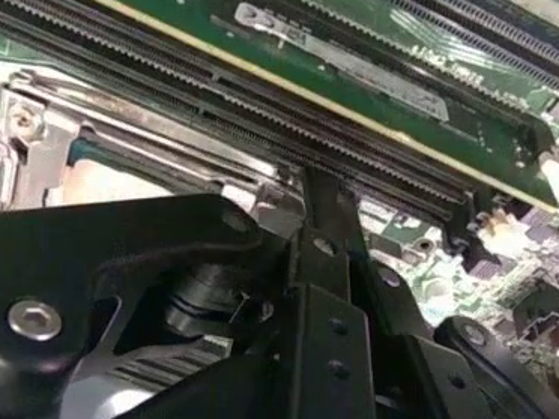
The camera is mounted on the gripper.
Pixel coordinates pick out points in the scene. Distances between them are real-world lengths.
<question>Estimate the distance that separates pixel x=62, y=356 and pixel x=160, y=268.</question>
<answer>3.0 centimeters</answer>
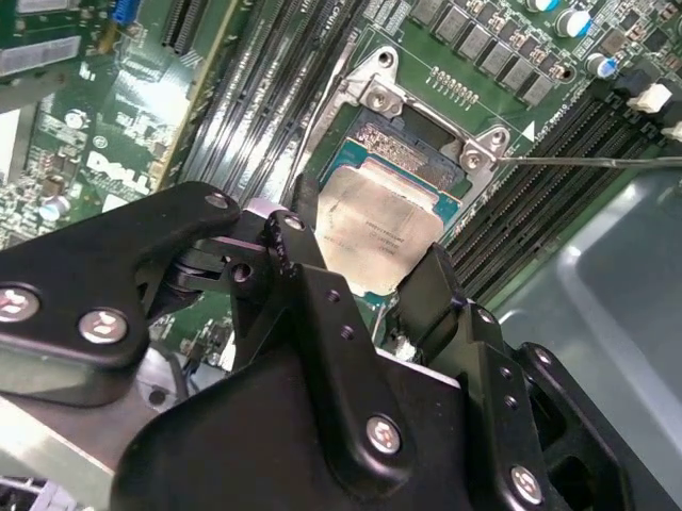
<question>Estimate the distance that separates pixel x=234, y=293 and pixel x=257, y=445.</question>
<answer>5.4 centimeters</answer>
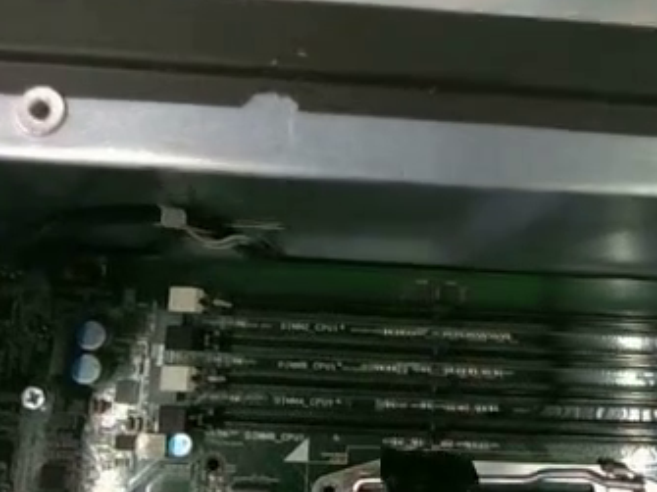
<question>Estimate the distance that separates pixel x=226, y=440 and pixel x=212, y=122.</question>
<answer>15.9 centimeters</answer>
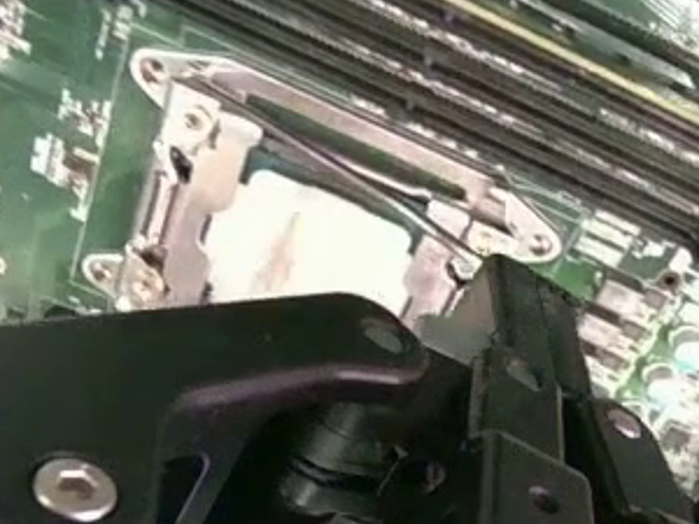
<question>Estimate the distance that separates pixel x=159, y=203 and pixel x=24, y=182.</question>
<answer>3.7 centimeters</answer>
